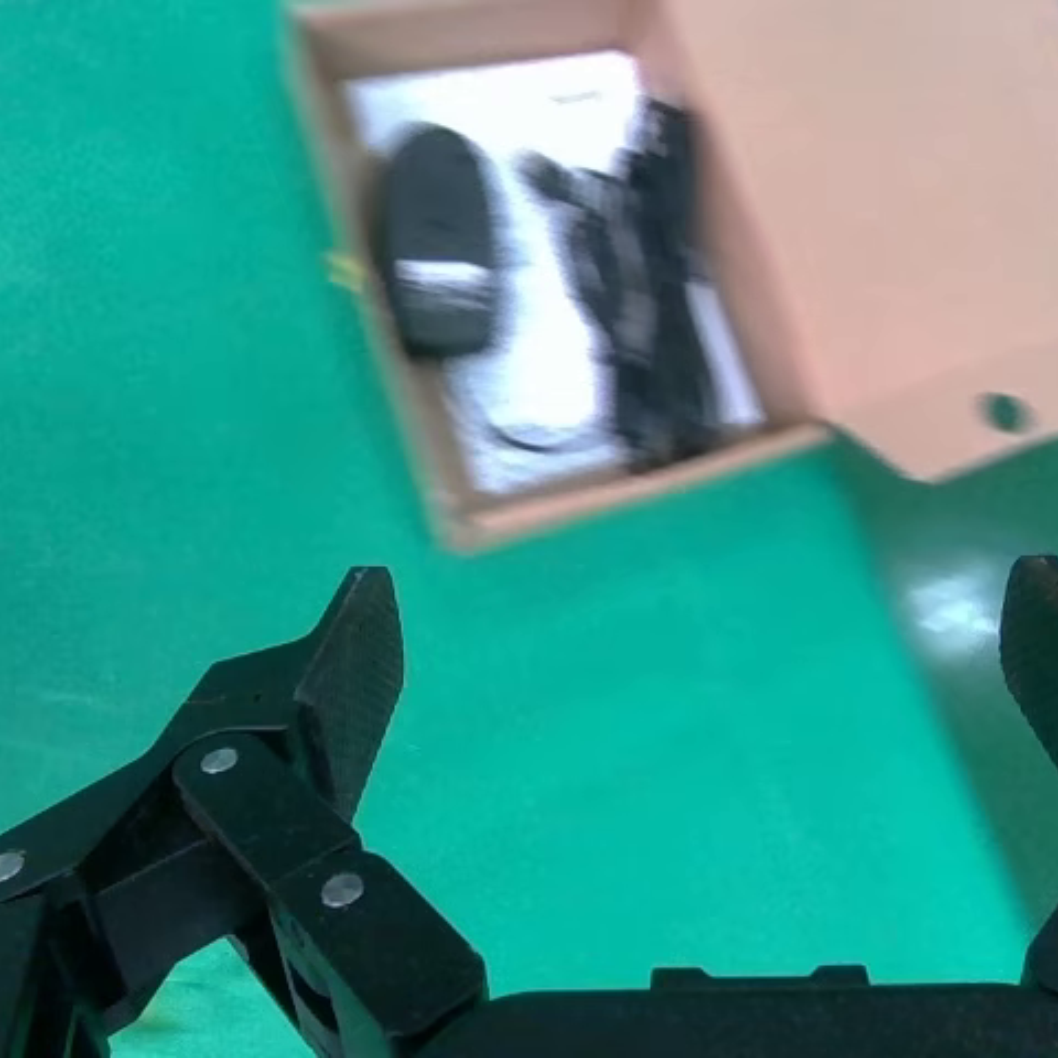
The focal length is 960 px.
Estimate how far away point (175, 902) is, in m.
0.095
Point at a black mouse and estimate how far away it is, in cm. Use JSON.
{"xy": [435, 225], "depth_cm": 43.4}
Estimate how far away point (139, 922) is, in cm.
9.3
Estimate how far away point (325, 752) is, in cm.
11.5
